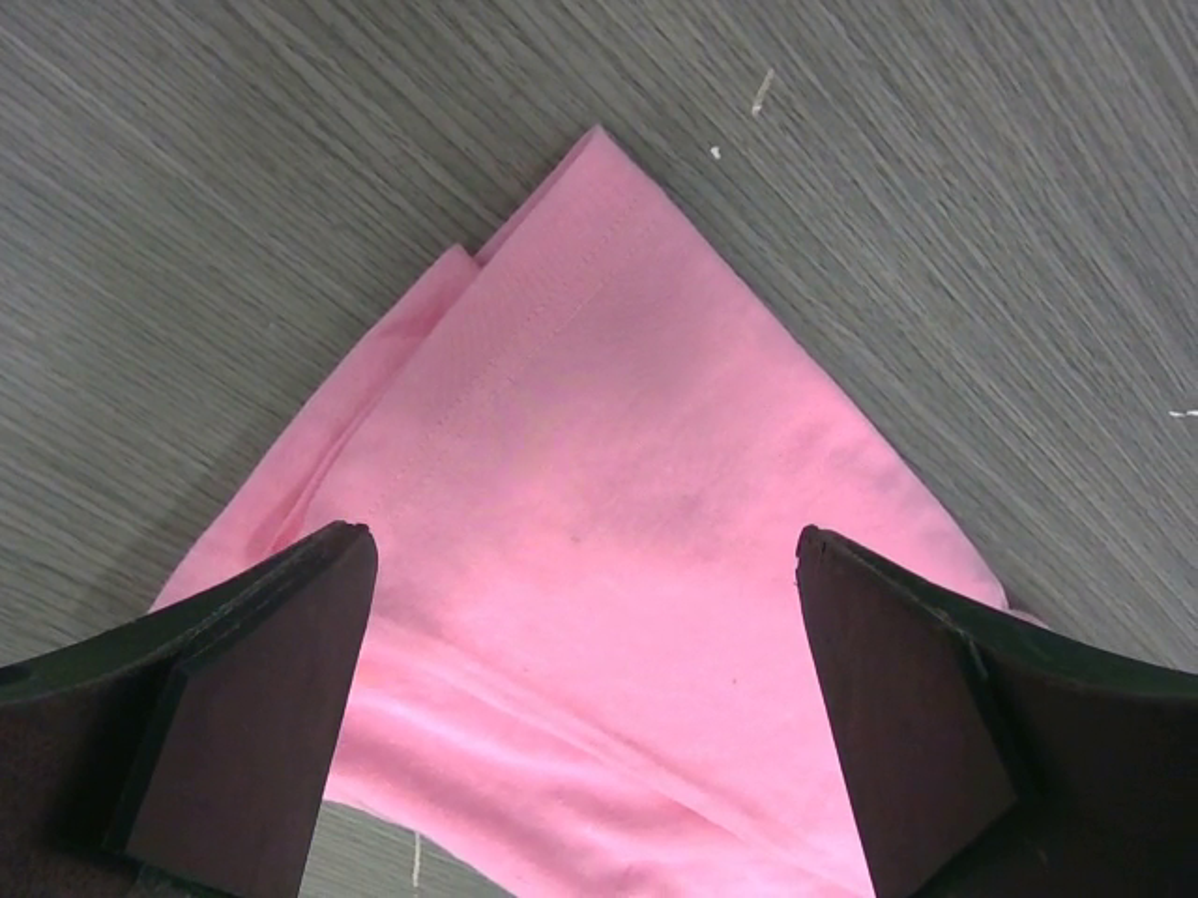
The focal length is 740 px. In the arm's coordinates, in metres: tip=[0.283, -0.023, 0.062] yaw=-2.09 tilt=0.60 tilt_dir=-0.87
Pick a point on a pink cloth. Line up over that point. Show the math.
Pink cloth: pixel (584, 448)
Where the gripper would land: (544, 470)
Error right in the image ≈ 0.011 m
Error up in the image ≈ 0.005 m
Image right, in the arm's axes = (cos(yaw), sin(yaw)) = (cos(-2.09), sin(-2.09)) = (-0.496, -0.868)
Image up, in the arm's axes = (-sin(yaw), cos(yaw)) = (0.868, -0.496)
Move = error right · image right + error up · image up = 0.011 · (-0.496, -0.868) + 0.005 · (0.868, -0.496) = (-0.001, -0.012) m
New position = tip + move = (0.283, -0.023) + (-0.001, -0.012) = (0.282, -0.035) m
Length of the move = √((-0.001)² + (-0.012)²) = 0.012 m
Lined up before the move (within 0.02 m)? 0.012 < 0.02, so yes
